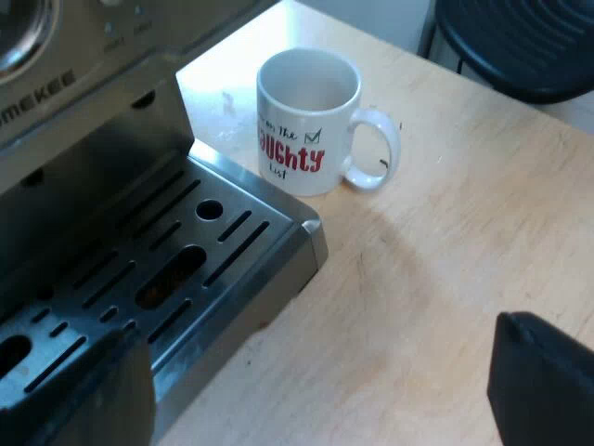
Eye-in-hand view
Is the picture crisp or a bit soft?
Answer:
A bit soft
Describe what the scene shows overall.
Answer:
A silver machine with a slotted metal tray stands on a light wooden surface, with a white mug beside it. Part of a black seat is visible in the top right corner. Dark gripper fingers show at the lower edges.
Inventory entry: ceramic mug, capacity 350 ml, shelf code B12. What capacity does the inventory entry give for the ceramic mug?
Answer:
The entry gives a capacity of 350 ml.
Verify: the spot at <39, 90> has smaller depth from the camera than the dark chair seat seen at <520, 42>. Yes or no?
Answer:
Yes
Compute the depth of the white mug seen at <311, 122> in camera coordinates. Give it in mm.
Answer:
408 millimeters
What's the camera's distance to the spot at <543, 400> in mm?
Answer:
99 millimeters
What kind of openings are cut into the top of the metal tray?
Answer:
Slots and rounded holes
